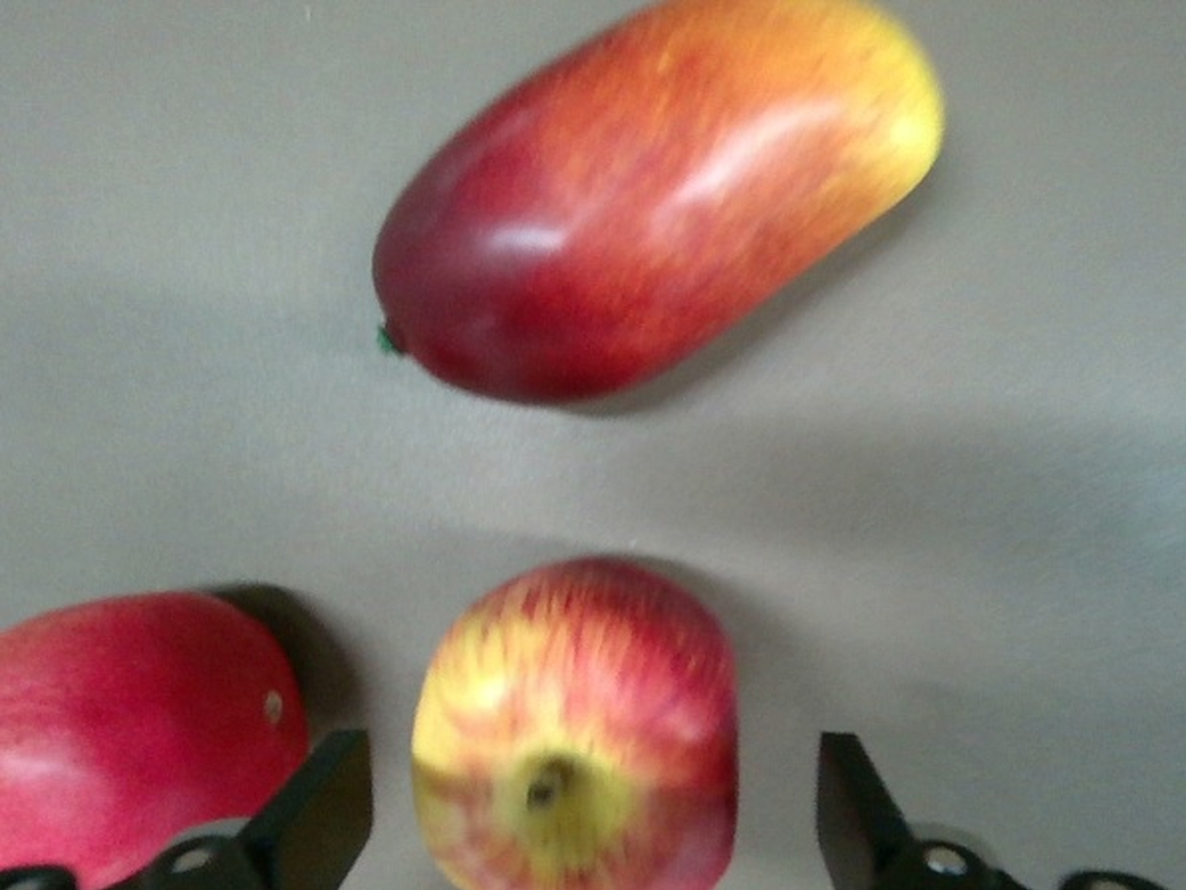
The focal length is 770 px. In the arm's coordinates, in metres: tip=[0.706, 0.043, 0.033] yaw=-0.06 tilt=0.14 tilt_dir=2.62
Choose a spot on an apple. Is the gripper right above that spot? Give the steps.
Apple: at (575, 747)
Where the gripper would land: (593, 776)
Offset right in the picture ≈ 0.003 m
Offset up in the picture ≈ 0.016 m
Picture right, in the arm's axes = (cos(yaw), sin(yaw)) = (cos(-0.06), sin(-0.06)) = (0.998, -0.060)
Picture up, in the arm's axes = (-sin(yaw), cos(yaw)) = (0.060, 0.998)
Move = offset right * picture right + offset up * picture up = 0.003 * (0.998, -0.060) + 0.016 * (0.060, 0.998) = (0.004, 0.016) m
New position = tip + move = (0.706, 0.043) + (0.004, 0.016) = (0.710, 0.059) m
Distance to move = sqrt(0.004^2 + 0.016^2) = 0.016 m
Lined up (within 0.02 m)? 0.016 < 0.02, so yes
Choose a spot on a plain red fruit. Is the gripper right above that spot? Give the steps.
Plain red fruit: at (134, 726)
Where the gripper would land: (593, 776)
Offset right in the picture ≈ -0.090 m
Offset up in the picture ≈ 0.016 m
Picture right, in the arm's axes = (cos(yaw), sin(yaw)) = (cos(-0.06), sin(-0.06)) = (0.998, -0.060)
Picture up, in the arm's axes = (-sin(yaw), cos(yaw)) = (0.060, 0.998)
Move = offset right * picture right + offset up * picture up = -0.090 * (0.998, -0.060) + 0.016 * (0.060, 0.998) = (-0.089, 0.021) m
New position = tip + move = (0.706, 0.043) + (-0.089, 0.021) = (0.617, 0.064) m
Distance to move = sqrt((-0.089)^2 + 0.021^2) = 0.091 m
Lined up (within 0.02 m)? 0.091 >= 0.02, so no
